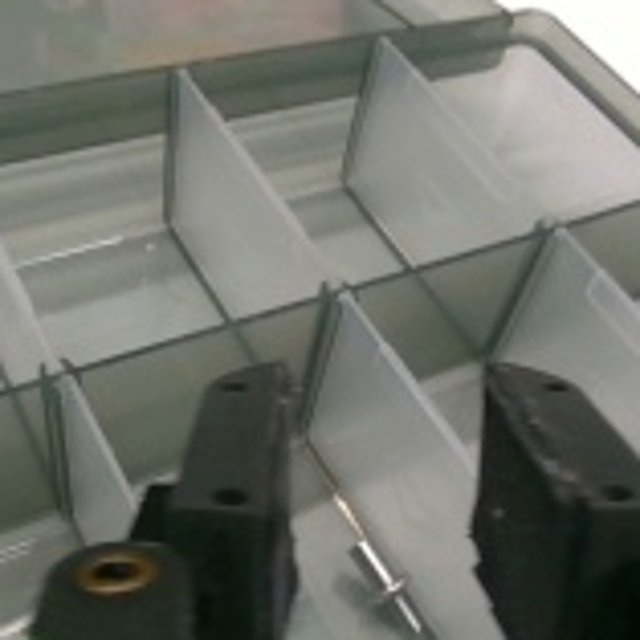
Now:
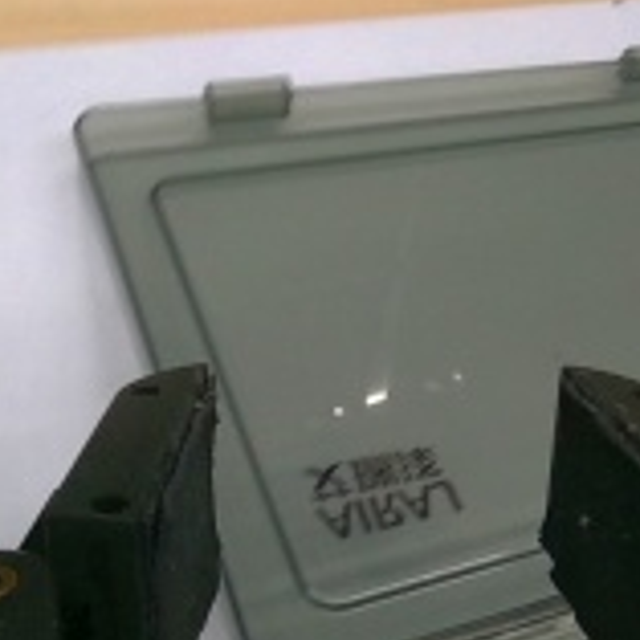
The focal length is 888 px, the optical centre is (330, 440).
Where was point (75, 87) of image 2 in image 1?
out of view
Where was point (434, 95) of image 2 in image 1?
out of view
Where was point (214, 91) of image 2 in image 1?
out of view
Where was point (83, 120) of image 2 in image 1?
out of view
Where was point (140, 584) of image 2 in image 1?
on the gripper
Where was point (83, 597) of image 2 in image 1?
on the gripper
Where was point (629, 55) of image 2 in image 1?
out of view
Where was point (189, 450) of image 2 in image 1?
on the gripper
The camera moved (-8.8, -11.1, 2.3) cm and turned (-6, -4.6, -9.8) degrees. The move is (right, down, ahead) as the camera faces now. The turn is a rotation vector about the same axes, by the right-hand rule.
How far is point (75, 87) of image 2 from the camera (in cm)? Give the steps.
In image 1: out of view, so can't triangulate
Estimated depth ≈ 21.2 cm
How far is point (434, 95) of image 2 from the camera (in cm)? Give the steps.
In image 1: out of view, so can't triangulate
Estimated depth ≈ 23.2 cm
